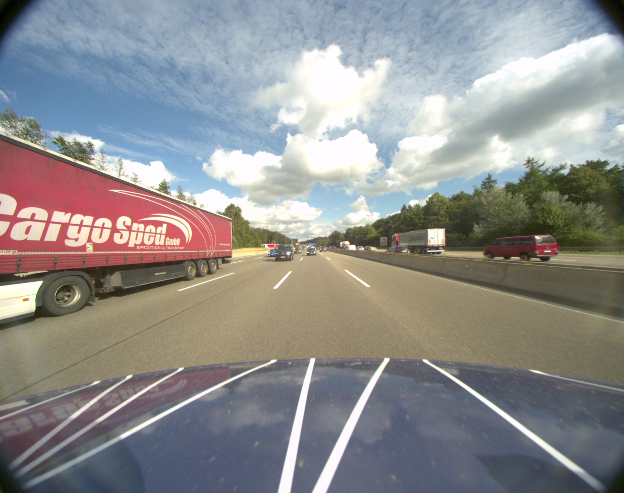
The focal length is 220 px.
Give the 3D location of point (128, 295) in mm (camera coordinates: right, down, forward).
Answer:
(-7082, 1801, 8397)

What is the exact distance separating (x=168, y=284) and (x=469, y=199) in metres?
93.4

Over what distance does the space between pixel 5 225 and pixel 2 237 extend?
0.81 ft

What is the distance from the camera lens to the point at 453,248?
46.5 m

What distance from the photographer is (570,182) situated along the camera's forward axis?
3979 cm

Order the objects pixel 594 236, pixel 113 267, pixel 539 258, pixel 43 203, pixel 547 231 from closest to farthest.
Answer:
pixel 43 203, pixel 113 267, pixel 539 258, pixel 594 236, pixel 547 231

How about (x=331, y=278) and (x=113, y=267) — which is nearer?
(x=113, y=267)

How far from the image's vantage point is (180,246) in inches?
408

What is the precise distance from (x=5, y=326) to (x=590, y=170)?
67965 mm

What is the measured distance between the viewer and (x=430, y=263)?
12.2 metres

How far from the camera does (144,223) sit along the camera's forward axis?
8167 millimetres

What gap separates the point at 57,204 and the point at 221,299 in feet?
15.4

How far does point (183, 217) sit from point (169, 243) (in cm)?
167

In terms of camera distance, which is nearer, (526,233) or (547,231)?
(547,231)

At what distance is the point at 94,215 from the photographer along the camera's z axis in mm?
6277

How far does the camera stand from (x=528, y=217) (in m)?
36.7

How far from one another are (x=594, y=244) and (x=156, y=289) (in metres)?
44.9

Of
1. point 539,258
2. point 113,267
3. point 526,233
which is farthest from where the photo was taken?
point 526,233

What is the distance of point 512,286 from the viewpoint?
7033 millimetres

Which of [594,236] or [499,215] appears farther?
[499,215]

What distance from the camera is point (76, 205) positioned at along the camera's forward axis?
5823 mm

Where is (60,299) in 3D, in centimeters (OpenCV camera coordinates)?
(-618, 123, 535)

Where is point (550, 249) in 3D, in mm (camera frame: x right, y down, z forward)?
(15946, 59, 14725)
